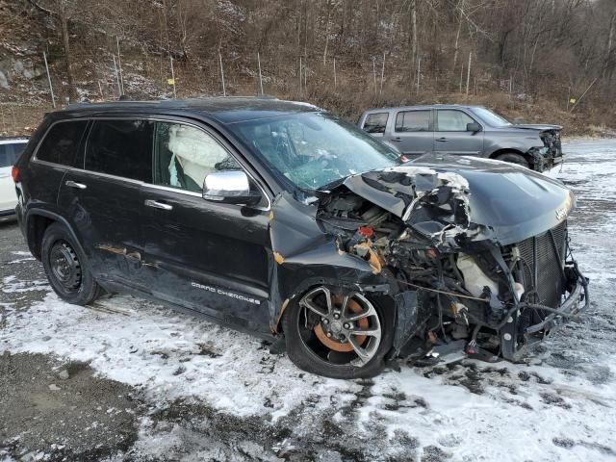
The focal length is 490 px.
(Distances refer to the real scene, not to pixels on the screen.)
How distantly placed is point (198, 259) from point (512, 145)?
843 cm

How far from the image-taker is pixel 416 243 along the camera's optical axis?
113 inches

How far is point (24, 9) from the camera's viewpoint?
22.4 meters

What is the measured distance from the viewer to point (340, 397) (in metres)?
3.10

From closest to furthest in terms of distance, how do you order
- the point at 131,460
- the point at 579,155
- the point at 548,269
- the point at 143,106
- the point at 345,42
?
the point at 131,460 < the point at 548,269 < the point at 143,106 < the point at 579,155 < the point at 345,42

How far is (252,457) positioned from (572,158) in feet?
52.8

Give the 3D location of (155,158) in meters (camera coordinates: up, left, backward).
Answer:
(0.57, 1.19, -3.82)

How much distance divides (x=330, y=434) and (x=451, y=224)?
1384 millimetres

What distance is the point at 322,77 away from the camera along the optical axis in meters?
26.0

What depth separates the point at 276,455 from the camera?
265 centimetres

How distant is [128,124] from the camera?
400 cm

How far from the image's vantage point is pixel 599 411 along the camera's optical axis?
2832 mm

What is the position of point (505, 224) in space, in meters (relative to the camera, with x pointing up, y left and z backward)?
(0.04, -1.14, -2.82)

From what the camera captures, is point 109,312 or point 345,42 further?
point 345,42

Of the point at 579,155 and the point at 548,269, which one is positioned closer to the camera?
the point at 548,269

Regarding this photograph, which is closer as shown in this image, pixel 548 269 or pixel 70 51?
pixel 548 269

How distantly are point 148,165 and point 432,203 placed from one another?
222 cm

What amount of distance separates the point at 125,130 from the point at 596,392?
3882 mm

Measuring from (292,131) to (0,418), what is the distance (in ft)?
9.12

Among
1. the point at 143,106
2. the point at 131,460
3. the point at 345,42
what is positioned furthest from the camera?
the point at 345,42

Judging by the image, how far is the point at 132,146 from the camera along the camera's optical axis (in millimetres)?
3982

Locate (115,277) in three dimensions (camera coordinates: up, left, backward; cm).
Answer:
(-41, 168, -424)

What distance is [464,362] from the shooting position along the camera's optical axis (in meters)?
3.44
